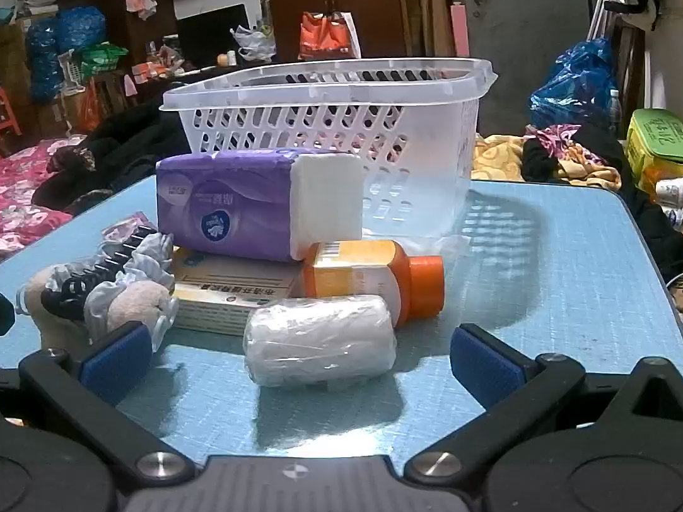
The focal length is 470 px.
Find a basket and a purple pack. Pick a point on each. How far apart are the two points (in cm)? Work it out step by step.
Basket: at (400, 113), depth ≈ 31.8 cm
Purple pack: at (263, 205), depth ≈ 28.3 cm
Difference across the image ≈ 11.2 cm
Depth difference = 31.8 - 28.3 = 3.5 cm
Total distance = √(difference across the image² + depth difference²) = √(11.2² + 3.5²) = 11.7 cm
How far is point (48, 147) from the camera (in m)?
2.129
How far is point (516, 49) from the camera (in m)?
2.438
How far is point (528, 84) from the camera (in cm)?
248.6
